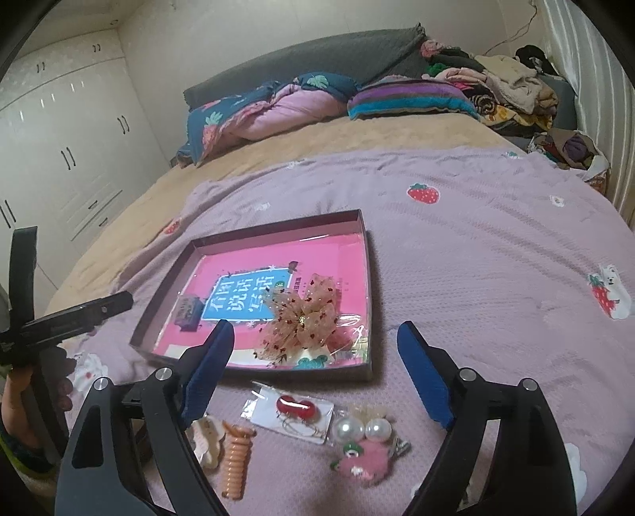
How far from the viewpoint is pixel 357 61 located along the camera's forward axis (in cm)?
137.9

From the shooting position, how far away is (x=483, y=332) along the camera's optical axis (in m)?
0.19

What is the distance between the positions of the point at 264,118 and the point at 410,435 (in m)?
1.33

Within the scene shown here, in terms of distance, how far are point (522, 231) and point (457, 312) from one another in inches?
7.15

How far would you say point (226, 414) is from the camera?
195 mm

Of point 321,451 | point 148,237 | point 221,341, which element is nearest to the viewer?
point 221,341

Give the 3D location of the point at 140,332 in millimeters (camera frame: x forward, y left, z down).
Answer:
(267, 245, 100)

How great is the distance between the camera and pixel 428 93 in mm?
821

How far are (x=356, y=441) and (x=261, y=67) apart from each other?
7.413ft

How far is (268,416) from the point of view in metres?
0.18

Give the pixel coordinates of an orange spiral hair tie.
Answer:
[236, 457]

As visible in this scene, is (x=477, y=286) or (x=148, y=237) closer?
(x=477, y=286)

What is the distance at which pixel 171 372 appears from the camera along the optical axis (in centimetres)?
6.9

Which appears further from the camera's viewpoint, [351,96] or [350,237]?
[351,96]

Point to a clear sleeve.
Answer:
(294, 411)

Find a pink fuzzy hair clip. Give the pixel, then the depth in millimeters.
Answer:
(365, 463), 123 millimeters

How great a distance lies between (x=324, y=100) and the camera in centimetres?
104.9

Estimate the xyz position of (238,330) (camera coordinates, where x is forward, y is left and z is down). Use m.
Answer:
(0.272, 0.092, 0.083)

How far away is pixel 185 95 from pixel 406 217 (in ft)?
8.12

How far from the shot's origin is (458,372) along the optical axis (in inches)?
2.76
